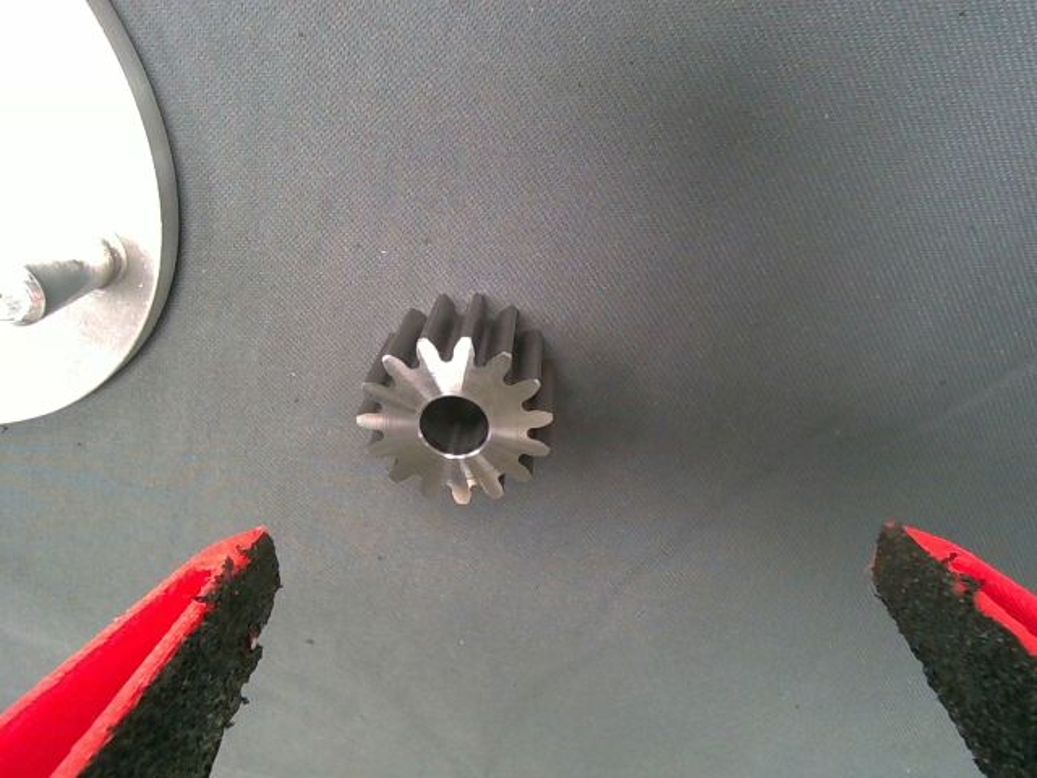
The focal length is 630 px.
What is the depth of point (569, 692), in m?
0.21
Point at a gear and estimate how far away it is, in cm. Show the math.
Location: (457, 417)
Endpoints: (442, 488), (480, 296)
Apparent span = √((480 − 442)² + (488 − 296)²) = 196 px
Real span ≈ 4.5 cm
Distance from the camera = focal length × real span ÷ apparent span = 630 × 4.5 ÷ 196 = 14.5 cm
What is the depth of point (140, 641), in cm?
7.1
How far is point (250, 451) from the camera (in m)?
0.17
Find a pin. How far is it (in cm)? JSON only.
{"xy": [57, 284], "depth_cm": 11.8}
